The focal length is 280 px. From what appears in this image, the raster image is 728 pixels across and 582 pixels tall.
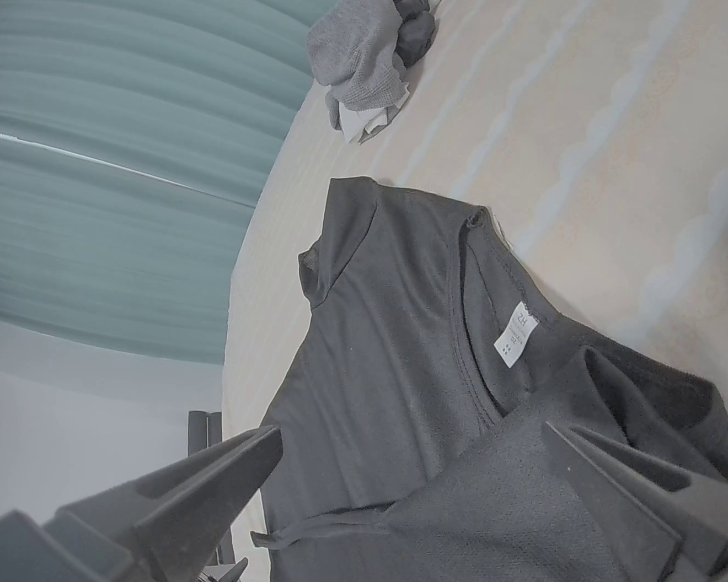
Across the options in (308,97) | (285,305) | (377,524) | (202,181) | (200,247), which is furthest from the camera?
(200,247)

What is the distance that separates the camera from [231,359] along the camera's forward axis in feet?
3.237

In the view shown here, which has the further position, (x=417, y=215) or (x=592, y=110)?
(x=417, y=215)

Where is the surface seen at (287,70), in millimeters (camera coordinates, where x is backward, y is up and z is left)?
(-1178, 1071, 409)

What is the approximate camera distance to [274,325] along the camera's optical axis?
0.548 meters

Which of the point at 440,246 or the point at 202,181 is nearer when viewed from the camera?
the point at 440,246

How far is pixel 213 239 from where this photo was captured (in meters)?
1.757

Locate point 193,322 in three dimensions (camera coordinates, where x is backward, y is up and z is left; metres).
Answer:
(-2.217, -0.257, 1.423)

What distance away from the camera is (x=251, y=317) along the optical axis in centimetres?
78.0

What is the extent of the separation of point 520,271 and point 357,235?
185 mm

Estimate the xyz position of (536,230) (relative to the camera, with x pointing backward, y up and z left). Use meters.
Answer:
(-0.142, 0.035, -0.098)

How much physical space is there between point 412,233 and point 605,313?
0.155 meters

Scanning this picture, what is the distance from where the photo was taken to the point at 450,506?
13.6 cm

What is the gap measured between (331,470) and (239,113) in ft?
5.257

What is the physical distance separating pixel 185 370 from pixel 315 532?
2.563m

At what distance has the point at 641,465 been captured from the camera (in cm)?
4.3

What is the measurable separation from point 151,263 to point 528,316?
2.265m

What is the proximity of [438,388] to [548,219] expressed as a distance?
0.124 metres

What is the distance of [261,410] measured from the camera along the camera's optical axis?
538 mm

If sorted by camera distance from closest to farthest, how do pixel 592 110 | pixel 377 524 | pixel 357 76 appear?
pixel 592 110
pixel 377 524
pixel 357 76

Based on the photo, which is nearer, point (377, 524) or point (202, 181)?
point (377, 524)

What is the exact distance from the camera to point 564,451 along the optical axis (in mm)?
65

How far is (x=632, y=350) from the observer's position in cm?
8.8
